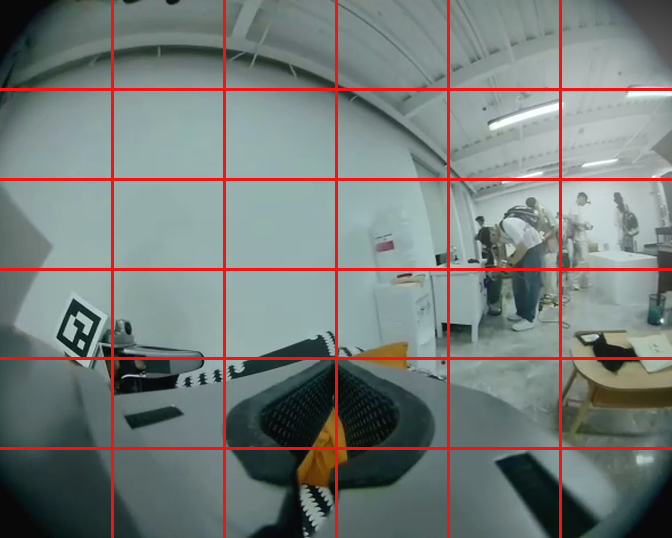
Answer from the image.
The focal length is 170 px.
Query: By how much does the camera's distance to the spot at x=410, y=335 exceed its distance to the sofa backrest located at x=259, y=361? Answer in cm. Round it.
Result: Something like 29 cm.
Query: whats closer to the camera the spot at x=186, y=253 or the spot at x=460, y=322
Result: The spot at x=186, y=253 is the nearer one.
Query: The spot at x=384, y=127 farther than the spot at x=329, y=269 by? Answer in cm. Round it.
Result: Around 65 cm deeper.
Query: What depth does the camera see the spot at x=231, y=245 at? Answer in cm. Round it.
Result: 70 cm, roughly.
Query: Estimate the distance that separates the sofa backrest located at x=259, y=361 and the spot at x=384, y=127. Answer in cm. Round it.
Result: I get 248 cm.
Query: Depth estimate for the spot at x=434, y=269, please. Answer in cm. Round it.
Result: It's about 176 cm away.
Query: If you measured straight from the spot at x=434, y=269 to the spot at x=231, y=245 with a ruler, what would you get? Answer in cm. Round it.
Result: About 190 cm apart.
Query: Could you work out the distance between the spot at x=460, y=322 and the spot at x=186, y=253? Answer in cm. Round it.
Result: Estimated: 225 cm.
